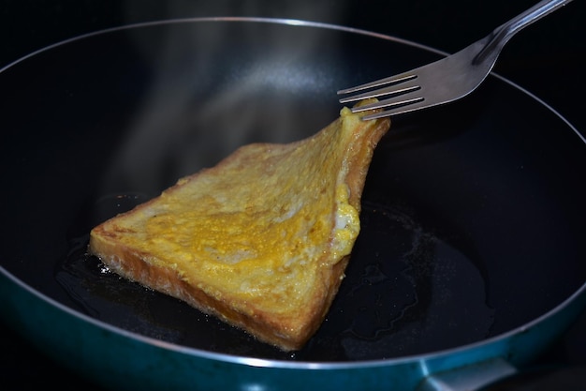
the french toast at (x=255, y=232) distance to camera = 18.6 inches
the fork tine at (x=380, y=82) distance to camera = 19.8 inches
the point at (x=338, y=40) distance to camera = 23.5 inches
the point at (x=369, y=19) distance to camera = 26.5 inches
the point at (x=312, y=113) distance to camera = 23.3 inches
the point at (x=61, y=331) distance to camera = 15.3 inches
